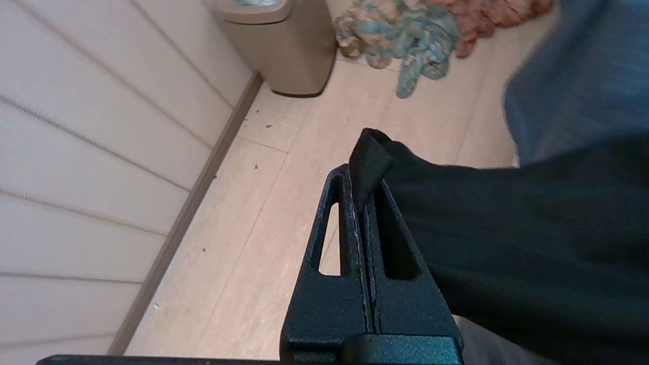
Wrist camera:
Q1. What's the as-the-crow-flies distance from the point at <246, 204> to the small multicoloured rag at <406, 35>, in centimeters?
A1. 64.0 centimeters

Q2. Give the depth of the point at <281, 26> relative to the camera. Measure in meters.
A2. 0.740 meters

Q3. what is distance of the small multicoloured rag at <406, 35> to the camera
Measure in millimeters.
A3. 905 millimeters

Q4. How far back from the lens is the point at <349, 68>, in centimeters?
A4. 96.0 centimeters

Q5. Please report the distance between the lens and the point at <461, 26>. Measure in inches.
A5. 34.5 inches

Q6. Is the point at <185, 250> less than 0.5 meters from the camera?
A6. no

